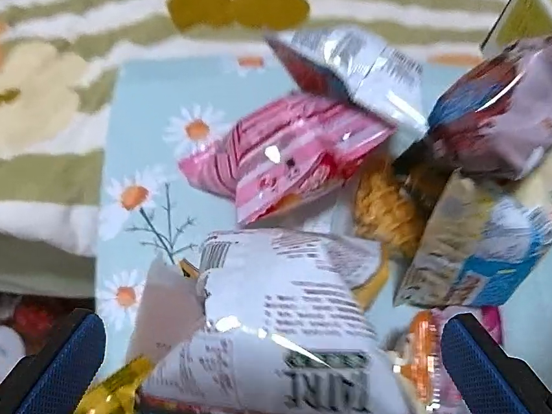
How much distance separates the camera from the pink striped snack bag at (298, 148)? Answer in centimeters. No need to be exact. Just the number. 23
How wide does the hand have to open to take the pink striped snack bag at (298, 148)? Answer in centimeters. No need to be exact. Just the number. 6
